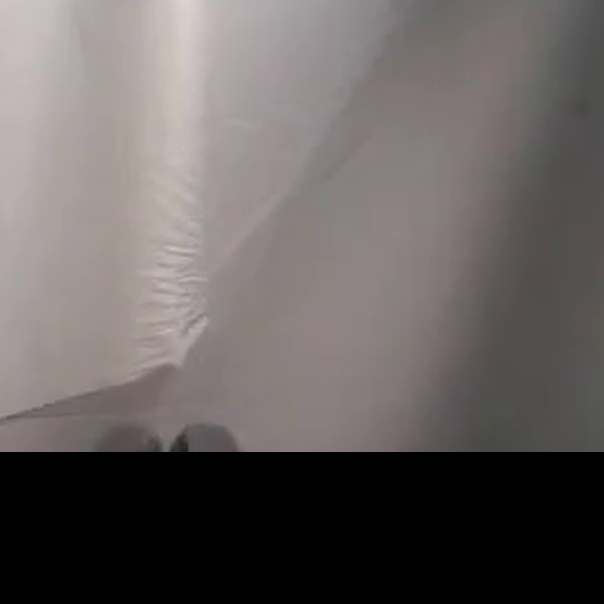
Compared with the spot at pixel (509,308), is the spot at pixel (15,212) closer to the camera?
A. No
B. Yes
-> B. Yes
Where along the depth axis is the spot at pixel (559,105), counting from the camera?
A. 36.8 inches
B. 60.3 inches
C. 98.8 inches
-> A. 36.8 inches
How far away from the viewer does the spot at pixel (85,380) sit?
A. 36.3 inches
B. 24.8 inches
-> A. 36.3 inches
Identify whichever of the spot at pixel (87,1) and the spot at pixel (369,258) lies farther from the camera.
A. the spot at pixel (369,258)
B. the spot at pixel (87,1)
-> A. the spot at pixel (369,258)
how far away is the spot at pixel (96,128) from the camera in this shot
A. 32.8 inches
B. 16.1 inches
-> A. 32.8 inches
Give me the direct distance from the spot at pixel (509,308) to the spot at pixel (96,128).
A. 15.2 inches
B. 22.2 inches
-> A. 15.2 inches
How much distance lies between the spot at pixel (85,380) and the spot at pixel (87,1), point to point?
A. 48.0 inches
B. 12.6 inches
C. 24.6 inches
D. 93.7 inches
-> B. 12.6 inches
